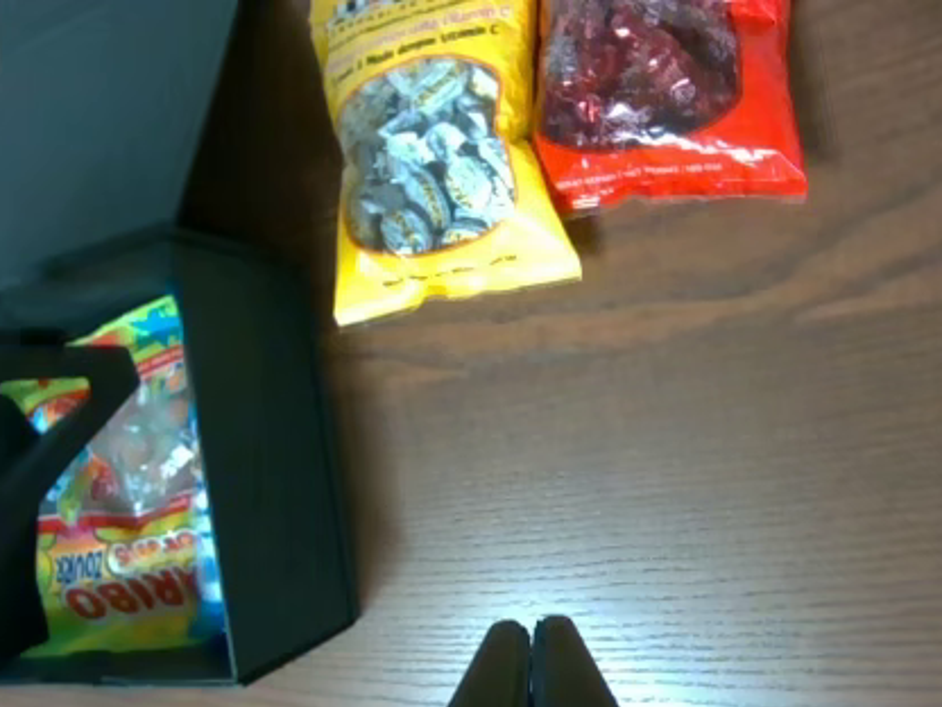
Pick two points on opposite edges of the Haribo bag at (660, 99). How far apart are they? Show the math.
Physical size ≈ 9.1 cm
Edge pixels: (540, 107), (788, 92)
Apparent size = √((788 - 540)² + (107 - 92)²) = 248 px
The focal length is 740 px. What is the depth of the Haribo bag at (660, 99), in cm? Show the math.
Depth = focal length · physical size / apparent size = 740 · 9.1 / 248 = 27.2 cm
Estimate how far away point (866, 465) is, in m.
0.27
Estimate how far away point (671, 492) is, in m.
0.30
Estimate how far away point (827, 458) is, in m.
0.28
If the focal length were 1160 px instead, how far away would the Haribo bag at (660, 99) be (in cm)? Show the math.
Depth = focal length · physical size / apparent size = 1160 · 9.1 / 248 = 42.6 cm
